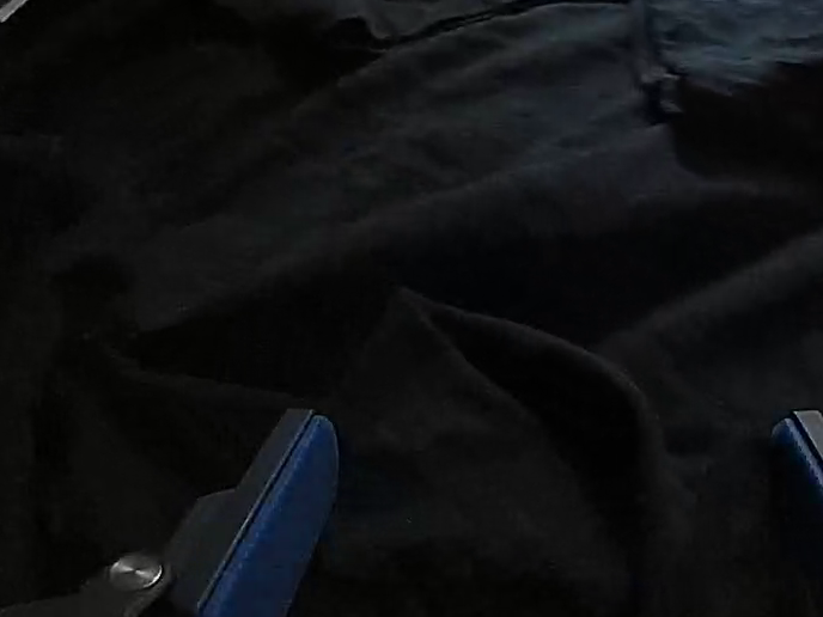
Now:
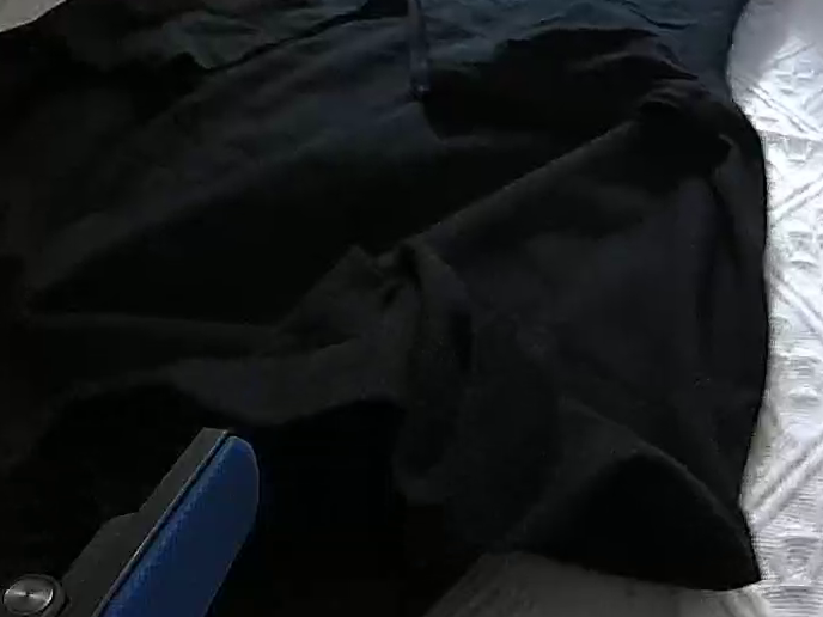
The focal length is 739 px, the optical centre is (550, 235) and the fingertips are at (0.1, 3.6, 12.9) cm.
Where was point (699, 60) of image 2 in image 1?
out of view
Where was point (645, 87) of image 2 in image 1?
out of view
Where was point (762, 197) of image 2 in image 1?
out of view
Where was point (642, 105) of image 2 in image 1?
out of view
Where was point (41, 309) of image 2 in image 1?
[147, 361]
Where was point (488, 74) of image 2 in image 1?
[751, 100]
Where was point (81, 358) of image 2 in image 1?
[203, 442]
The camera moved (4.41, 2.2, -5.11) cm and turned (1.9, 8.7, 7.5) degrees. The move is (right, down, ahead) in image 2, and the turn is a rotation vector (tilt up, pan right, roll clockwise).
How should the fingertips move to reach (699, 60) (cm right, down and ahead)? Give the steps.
Same point in image 1: out of view, so can't triangulate
Depth by eye: about 28.4 cm
Right of the camera: about 5.9 cm
Down from the camera: about -7.0 cm
Offset = (right, down, depth) - fingertips = (5.9, -7.0, 28.4) - (0.1, 3.6, 12.9) = (5.8, -10.6, 15.5) cm
Between the fingers? no
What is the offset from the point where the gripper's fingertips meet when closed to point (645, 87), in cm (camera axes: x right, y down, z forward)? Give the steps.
Same point in image 1: out of view, so can't triangulate
Depth by eye: about 26.1 cm
Right of the camera = (x - centre x) * depth / focal length = (645 - 550) * 26.1 / 739 = 3.4 cm
Down from the camera = (y - centre y) * depth / focal length = (87 - 235) * 26.1 / 739 = -5.2 cm
Offset = (right, down, depth) - fingertips = (3.4, -5.2, 26.1) - (0.1, 3.6, 12.9) = (3.3, -8.8, 13.2) cm
Between the fingers? no
